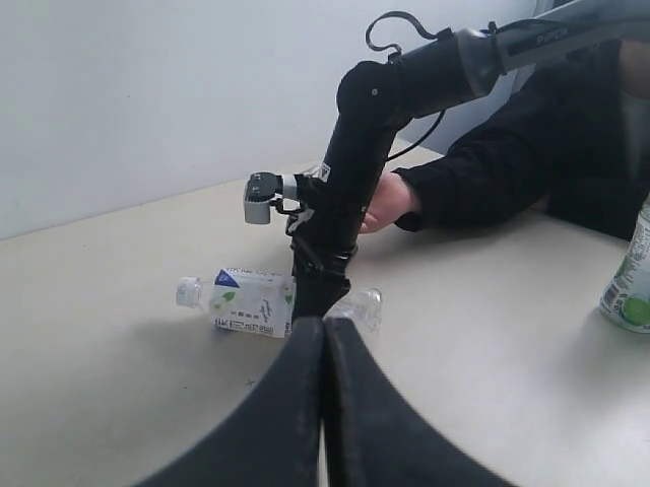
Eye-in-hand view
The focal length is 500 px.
Find which of the bottle at (249, 302) and the point at (214, 463) lies farther from the camera.
Answer: bottle at (249, 302)
What's the camera depth reading for the point at (569, 240) in centimetres? Just the number.
Answer: 75.0
What's the distance from my viewpoint to the point at (381, 400) in centimetres? Just the number.
Answer: 8.1
Find the distance between the point at (140, 19) and the camera. (Unit: centimetres) Just the number.
Answer: 63.9
What is the distance between the camera and the point at (207, 142) in centimetres? Just the number.
Answer: 78.9
depth of the point at (253, 95)
(Unit: centimetres) Just the number.
Answer: 81.0
how far away is the point at (28, 428) from the camera in this shot
(Unit: centimetres) Just the number.
Answer: 40.0
Estimate the real-world distance between the point at (214, 463) and the bottle at (249, 302). (Unit: centimetres) Just the number.
Answer: 44.1
